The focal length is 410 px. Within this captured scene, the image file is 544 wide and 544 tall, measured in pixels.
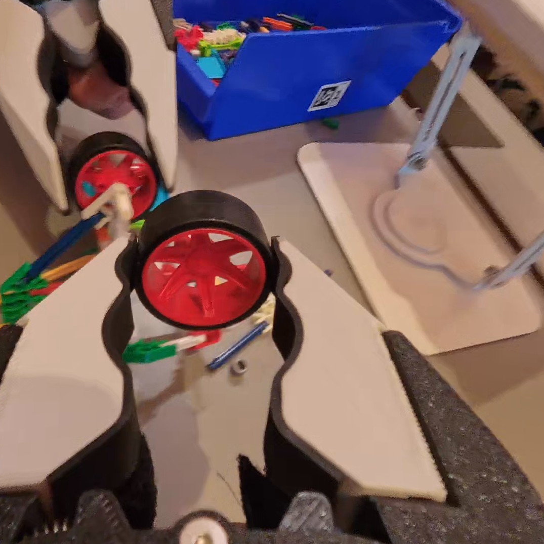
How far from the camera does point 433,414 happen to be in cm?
7.8

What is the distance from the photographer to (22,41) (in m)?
0.173

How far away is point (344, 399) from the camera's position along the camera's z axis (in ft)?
0.257

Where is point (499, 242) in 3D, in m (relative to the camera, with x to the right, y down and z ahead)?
(0.215, -0.028, 0.443)

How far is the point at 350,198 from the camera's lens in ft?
1.291

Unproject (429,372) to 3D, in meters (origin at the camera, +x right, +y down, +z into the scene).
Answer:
(0.030, 0.020, 0.088)

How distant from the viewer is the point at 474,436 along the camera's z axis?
0.246 feet

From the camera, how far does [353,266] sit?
1.134 feet

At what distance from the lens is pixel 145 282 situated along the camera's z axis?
11.7 cm

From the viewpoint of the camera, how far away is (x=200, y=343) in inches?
9.82

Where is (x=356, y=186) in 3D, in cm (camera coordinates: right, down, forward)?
(7.4, -8.0, 40.7)

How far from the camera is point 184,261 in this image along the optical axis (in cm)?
12.0
